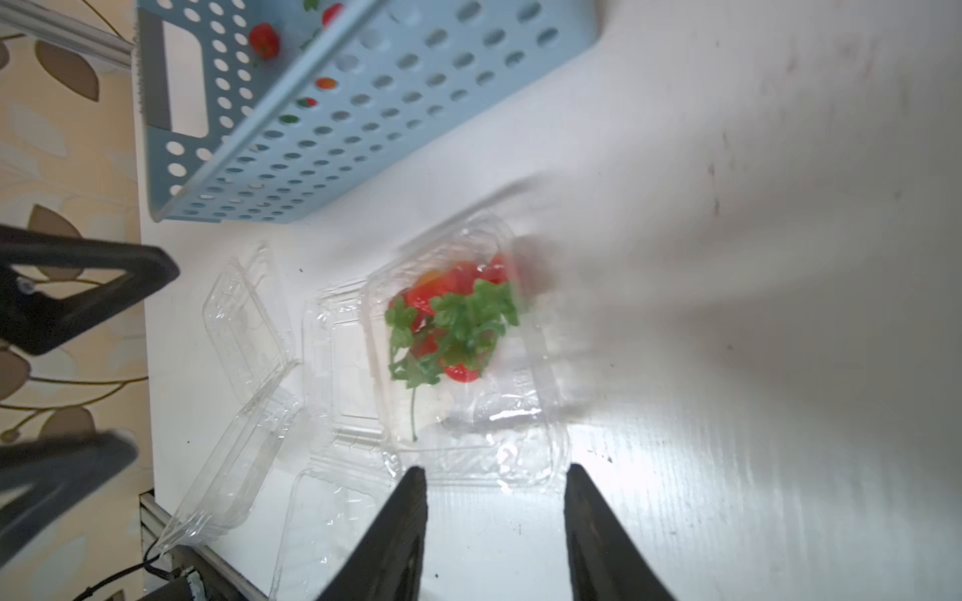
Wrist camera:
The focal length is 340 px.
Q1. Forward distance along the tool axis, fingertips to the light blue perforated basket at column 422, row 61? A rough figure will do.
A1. 4 inches

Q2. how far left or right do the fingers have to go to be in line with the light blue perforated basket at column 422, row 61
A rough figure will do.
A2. left: 1 inch

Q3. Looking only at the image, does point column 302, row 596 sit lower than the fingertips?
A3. yes

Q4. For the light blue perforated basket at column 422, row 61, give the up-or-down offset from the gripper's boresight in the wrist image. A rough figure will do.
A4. up: 4 inches

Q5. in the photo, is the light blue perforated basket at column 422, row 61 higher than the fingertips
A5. yes

